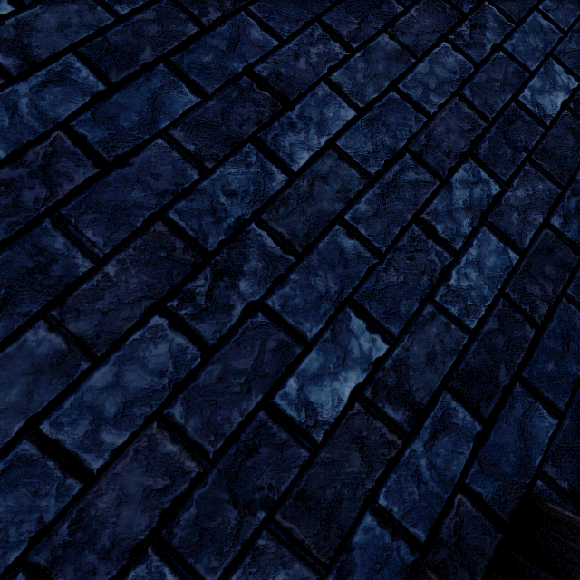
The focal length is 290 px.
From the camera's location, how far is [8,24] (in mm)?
854

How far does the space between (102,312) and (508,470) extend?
1.21m

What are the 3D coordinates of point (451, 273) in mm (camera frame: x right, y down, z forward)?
(527, -55, 945)

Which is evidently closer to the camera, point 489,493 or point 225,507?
point 225,507

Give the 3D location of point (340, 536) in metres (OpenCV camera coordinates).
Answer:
(0.13, 0.61, 0.72)

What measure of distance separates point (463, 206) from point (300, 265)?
2.08ft

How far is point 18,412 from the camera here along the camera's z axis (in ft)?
2.17

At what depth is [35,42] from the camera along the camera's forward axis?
858 millimetres

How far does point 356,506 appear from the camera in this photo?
75cm

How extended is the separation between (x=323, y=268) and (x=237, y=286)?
26 centimetres

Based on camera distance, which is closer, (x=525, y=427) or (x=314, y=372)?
(x=314, y=372)

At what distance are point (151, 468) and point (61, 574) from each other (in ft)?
0.83

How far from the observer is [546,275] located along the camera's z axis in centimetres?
101

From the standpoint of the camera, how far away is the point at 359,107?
1.02 m

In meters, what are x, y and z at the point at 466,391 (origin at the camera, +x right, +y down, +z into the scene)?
(0.53, 0.30, 0.87)

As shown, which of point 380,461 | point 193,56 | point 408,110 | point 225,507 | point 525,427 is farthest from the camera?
point 408,110

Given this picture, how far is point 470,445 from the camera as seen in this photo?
0.83 m

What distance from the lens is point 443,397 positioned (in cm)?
85

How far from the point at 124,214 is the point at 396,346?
0.86 m

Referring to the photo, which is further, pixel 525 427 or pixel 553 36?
pixel 553 36

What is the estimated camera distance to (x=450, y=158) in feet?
3.43

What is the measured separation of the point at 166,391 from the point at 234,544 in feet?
1.27

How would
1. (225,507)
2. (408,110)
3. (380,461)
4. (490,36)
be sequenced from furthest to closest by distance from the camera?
(490,36)
(408,110)
(380,461)
(225,507)
